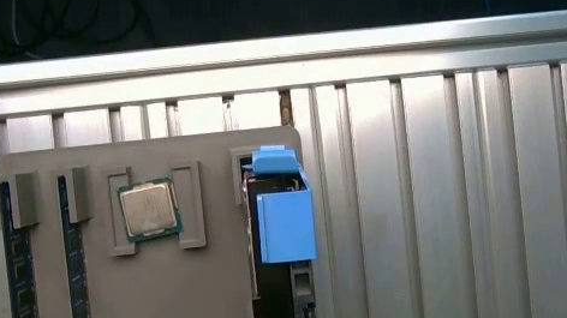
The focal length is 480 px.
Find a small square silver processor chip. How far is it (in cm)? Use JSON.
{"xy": [148, 203], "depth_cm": 31.3}
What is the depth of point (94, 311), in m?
0.325
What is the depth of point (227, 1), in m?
1.155
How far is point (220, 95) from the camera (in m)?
0.335
